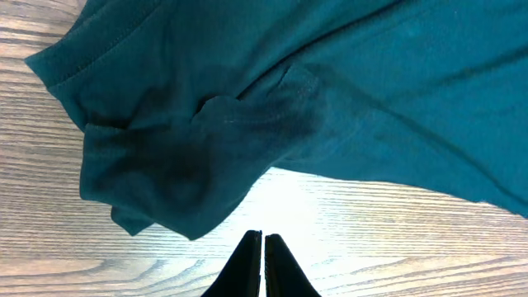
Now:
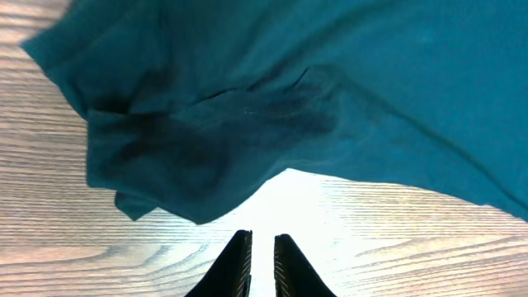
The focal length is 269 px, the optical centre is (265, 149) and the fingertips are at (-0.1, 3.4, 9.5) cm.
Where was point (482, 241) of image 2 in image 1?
[476, 260]
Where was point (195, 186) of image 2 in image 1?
[182, 200]
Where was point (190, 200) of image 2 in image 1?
[177, 216]
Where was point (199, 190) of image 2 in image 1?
[184, 206]
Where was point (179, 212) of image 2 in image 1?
[170, 227]
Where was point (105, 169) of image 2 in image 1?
[97, 183]
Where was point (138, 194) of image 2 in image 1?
[127, 208]
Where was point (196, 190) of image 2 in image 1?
[182, 205]
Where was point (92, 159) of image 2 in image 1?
[86, 173]
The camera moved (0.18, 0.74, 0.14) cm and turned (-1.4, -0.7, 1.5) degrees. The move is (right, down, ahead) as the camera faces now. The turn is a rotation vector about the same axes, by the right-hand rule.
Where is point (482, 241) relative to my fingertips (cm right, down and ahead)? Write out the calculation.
In image 1: (476, 260)
Lens distortion: small
Corrected for the turn = (476, 260) rotated by (1.4, 0.7, -1.5) degrees = (482, 248)
Shift in y = 248 − 241 = 7 px, too small to triangulate
Depth by eye ≈ 25.2 cm
Right of the camera ≈ 20.6 cm
Down from the camera ≈ 8.7 cm
From the fingertips = (right, down, depth) − fingertips = (20.6, 8.7, 25.2) − (-0.1, 3.4, 9.5) = (20.7, 5.3, 15.7) cm
Is that point where the fingertips would close? no
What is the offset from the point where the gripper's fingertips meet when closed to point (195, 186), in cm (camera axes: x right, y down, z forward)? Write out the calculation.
In image 1: (182, 200)
Lens distortion: small
Corrected for the turn = (182, 200) rotated by (1.4, 0.7, -1.5) degrees = (187, 195)
Shift in y = 195 − 186 = 9 px, too small to triangulate
Depth by eye ≈ 17.7 cm
Right of the camera = (x − centre x) × depth ÷ focal length = (195 − 265) × 17.7 ÷ 269 = -4.6 cm
Down from the camera = (y − centre y) × depth ÷ focal length = (186 − 149) × 17.7 ÷ 269 = 2.4 cm
From the fingertips = (right, down, depth) − fingertips = (-4.6, 2.4, 17.7) − (-0.1, 3.4, 9.5) = (-4.5, -1.0, 8.2) cm
Is that point where the fingertips would close? no
